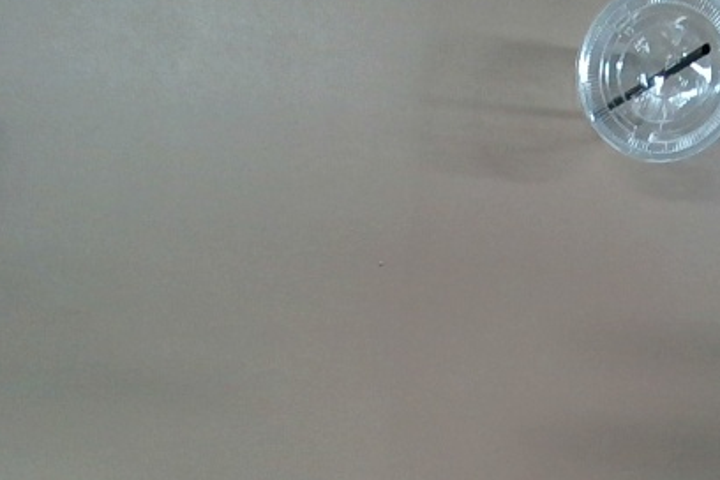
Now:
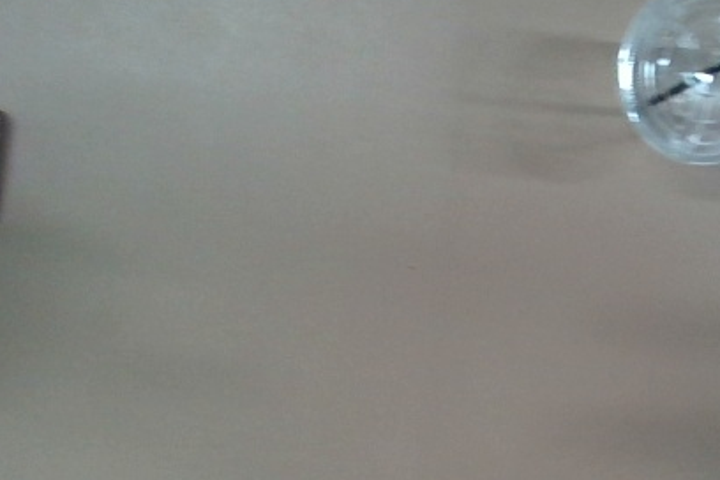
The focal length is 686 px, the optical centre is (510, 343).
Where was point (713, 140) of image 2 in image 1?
[668, 139]
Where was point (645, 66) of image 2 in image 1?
[604, 70]
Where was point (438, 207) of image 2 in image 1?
[406, 206]
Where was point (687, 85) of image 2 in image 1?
[643, 88]
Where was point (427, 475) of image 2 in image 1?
[397, 470]
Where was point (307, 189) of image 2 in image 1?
[278, 188]
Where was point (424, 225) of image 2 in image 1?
[392, 223]
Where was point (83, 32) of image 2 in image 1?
[53, 32]
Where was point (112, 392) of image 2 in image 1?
[79, 391]
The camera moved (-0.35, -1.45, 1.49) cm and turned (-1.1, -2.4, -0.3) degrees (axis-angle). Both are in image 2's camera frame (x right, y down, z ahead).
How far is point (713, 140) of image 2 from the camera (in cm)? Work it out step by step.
In image 1: (668, 139)
Lens distortion: small
Corrected for the turn = (668, 139) rotated by (1.1, 2.4, 0.3) degrees = (701, 123)
Disparity in y = 123 - 140 = -17 px
Pixels from centre = 123 - 343 = -220 px
Depth = (focal length * move down - pixels from centre * move ahead) / disparity = (686 * (-1.45) - (-220) * 1.49) / (-17) = (-994.7 - (-327.8)) / (-17) = -666.9 / (-17) = 39.2 cm
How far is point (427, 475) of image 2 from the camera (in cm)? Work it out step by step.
In image 1: (397, 470)
Lens distortion: small
Corrected for the turn = (397, 470) rotated by (1.1, 2.4, 0.3) degrees = (426, 455)
Disparity in y = 455 - 475 = -20 px
Pixels from centre = 455 - 343 = 112 px
Depth = (focal length * move down - pixels from centre * move ahead) / disparity = (686 * (-1.45) - 112 * 1.49) / (-20) = (-994.7 - 166.88) / (-20) = -1161.58 / (-20) = 58.1 cm
